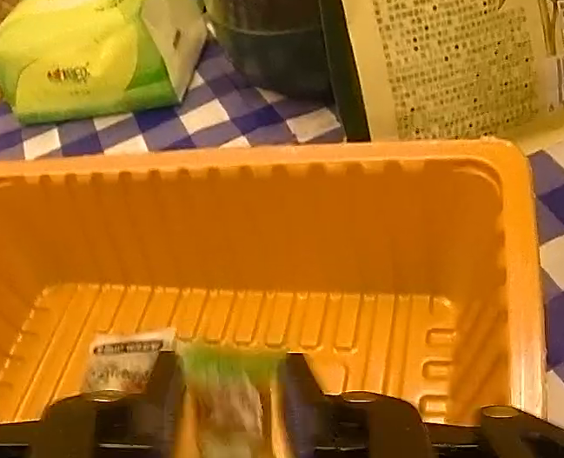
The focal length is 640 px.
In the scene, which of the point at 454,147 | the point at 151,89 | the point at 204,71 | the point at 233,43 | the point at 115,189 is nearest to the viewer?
the point at 454,147

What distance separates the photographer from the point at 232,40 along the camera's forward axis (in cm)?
38.1

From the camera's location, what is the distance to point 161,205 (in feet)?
0.950

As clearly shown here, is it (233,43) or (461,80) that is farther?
(233,43)

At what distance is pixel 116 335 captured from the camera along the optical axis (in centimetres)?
27.5

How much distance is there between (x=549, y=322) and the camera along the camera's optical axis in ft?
0.849

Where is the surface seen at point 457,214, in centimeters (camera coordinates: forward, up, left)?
(25.3, 0.6, -7.0)

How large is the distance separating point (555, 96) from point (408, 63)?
3.62 inches

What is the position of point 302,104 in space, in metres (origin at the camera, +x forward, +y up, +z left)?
(0.401, 0.077, -0.013)

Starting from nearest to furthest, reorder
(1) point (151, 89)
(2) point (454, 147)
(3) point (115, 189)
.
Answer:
(2) point (454, 147)
(3) point (115, 189)
(1) point (151, 89)

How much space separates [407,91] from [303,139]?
0.288 ft

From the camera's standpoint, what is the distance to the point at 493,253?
0.737 ft

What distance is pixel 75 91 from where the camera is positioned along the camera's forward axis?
41.5cm

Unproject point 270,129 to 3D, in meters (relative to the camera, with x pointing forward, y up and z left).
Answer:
(0.387, 0.059, 0.006)

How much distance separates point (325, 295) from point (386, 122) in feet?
0.289

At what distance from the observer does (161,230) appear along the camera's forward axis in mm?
297

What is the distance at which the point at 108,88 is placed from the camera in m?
0.409

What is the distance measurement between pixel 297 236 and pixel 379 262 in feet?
0.121

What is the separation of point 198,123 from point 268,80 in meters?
0.053

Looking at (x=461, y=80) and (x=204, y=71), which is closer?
(x=461, y=80)

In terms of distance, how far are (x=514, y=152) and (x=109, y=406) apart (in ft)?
0.630

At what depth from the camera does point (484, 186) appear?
0.240 meters
